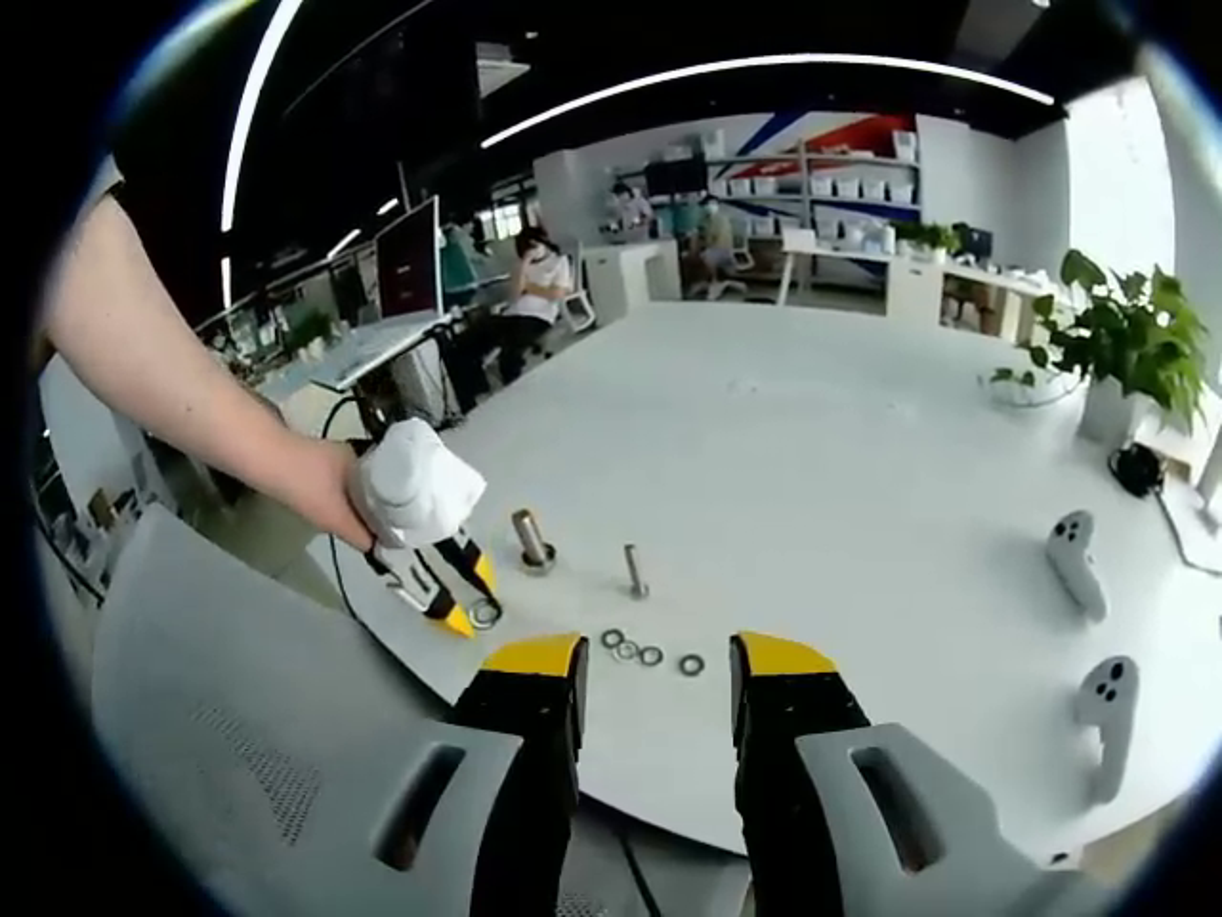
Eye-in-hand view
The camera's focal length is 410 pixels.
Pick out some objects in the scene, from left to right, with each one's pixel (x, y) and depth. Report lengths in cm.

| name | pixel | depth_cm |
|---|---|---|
| black computer monitor | [407, 251] | 67.9 |
| small metal ring | [484, 614] | 33.5 |
| gray office chair | [577, 312] | 274.1 |
| black computer monitor | [663, 178] | 362.1 |

